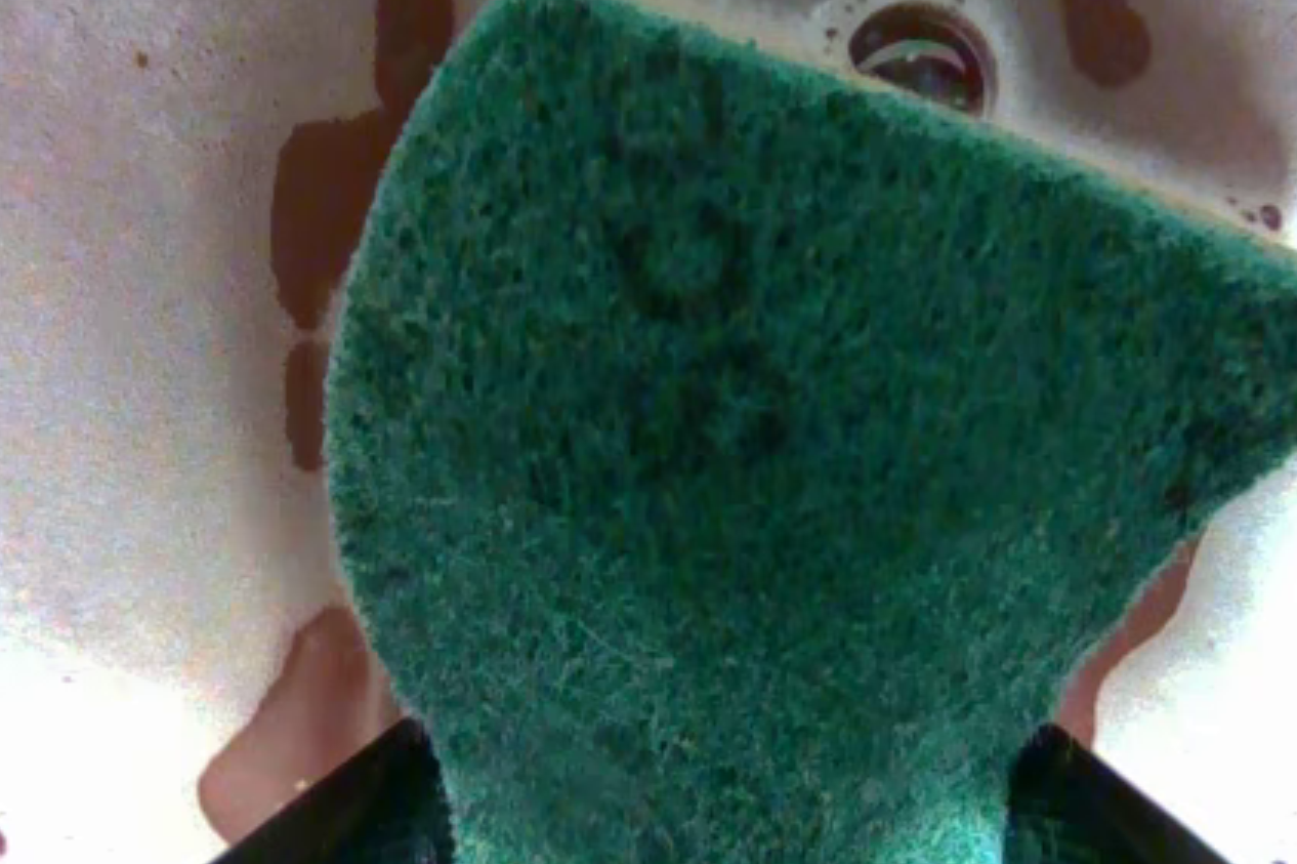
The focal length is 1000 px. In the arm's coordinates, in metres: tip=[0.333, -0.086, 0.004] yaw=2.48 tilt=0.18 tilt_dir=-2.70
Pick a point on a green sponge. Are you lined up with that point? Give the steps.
Green sponge: at (785, 481)
Spot straight below the gripper: (719, 773)
Error right in the picture ≈ 0.004 m
Error up in the picture ≈ 0.034 m
Picture right, in the arm's axes = (cos(yaw), sin(yaw)) = (cos(2.48), sin(2.48)) = (-0.789, 0.614)
Picture up, in the arm's axes = (-sin(yaw), cos(yaw)) = (-0.614, -0.789)
Move = error right × picture right + error up × picture up = 0.004 × (-0.789, 0.614) + 0.034 × (-0.614, -0.789) = (-0.024, -0.024) m
Target = tip + move = (0.333, -0.086) + (-0.024, -0.024) = (0.309, -0.110) m
Distance to move = √((-0.024)² + (-0.024)²) = 0.034 m
Lined up (within 0.02 m)? 0.034 ≥ 0.02, so no
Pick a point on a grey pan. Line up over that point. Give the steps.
Grey pan: at (19, 265)
Spot straight below the gripper: (719, 773)
Error right in the picture ≈ -0.060 m
Error up in the picture ≈ 0.047 m
Picture right, in the arm's axes = (cos(yaw), sin(yaw)) = (cos(2.48), sin(2.48)) = (-0.789, 0.614)
Picture up, in the arm's axes = (-sin(yaw), cos(yaw)) = (-0.614, -0.789)
Move = error right × picture right + error up × picture up = -0.060 × (-0.789, 0.614) + 0.047 × (-0.614, -0.789) = (0.018, -0.074) m
Target = tip + move = (0.333, -0.086) + (0.018, -0.074) = (0.351, -0.160) m
Distance to move = √(0.018² + (-0.074)²) = 0.076 m
Lined up already (within 0.02 m)? 0.076 ≥ 0.02, so no
